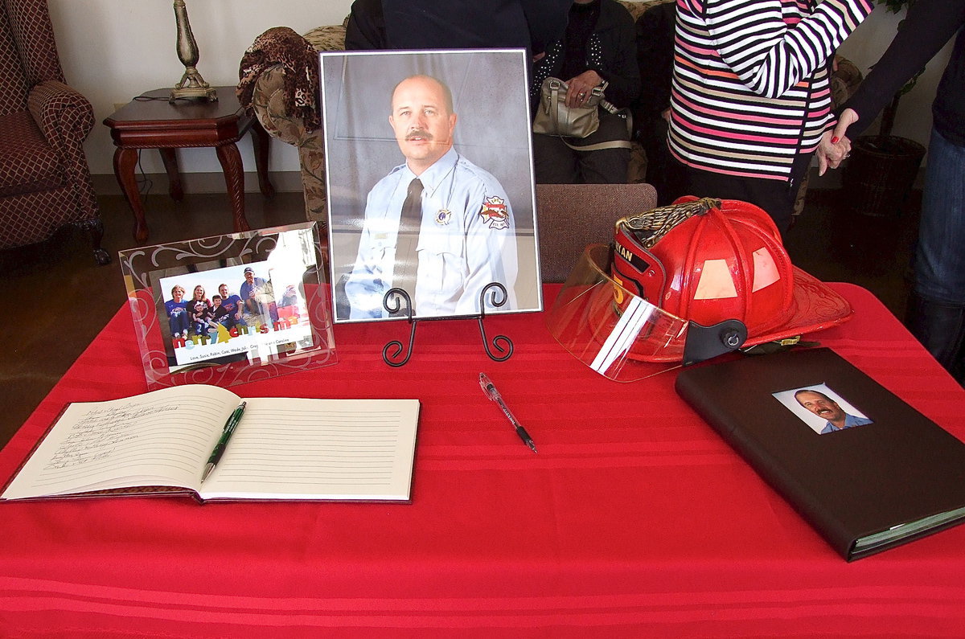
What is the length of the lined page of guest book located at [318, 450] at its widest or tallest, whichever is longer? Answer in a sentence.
Tip to tip, the lined page of guest book located at [318, 450] measures about 22.4 centimeters.
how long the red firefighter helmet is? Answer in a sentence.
Tip to tip, the red firefighter helmet measures about 36.9 centimeters.
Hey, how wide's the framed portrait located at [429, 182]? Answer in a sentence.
The breadth of the framed portrait located at [429, 182] is about 27.4 centimeters.
